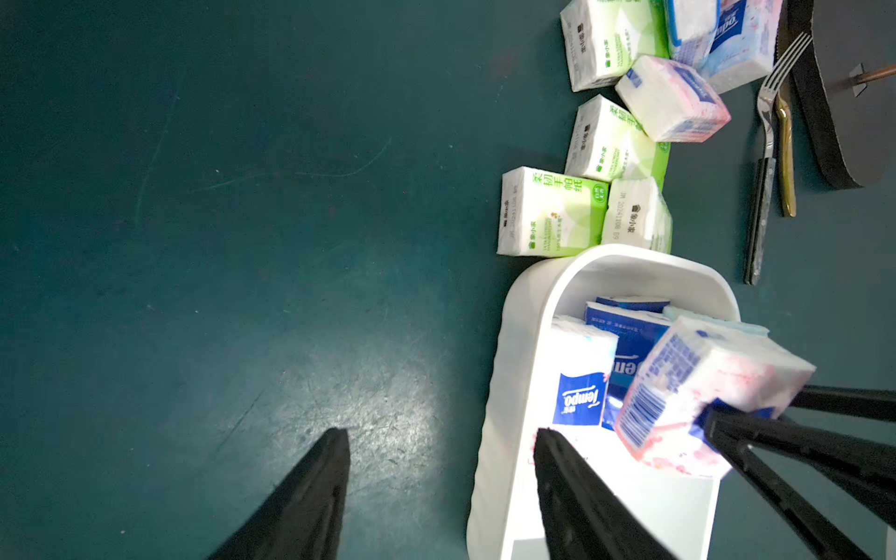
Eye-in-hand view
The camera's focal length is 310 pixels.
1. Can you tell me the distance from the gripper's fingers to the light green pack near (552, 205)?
The fingertips are 15.8 centimeters from the light green pack near (552, 205).
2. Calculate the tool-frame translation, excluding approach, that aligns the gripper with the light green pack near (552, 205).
Aligning the claw with the light green pack near (552, 205) in the end effector's frame takes 7.0 centimeters right and 3.3 centimeters up.
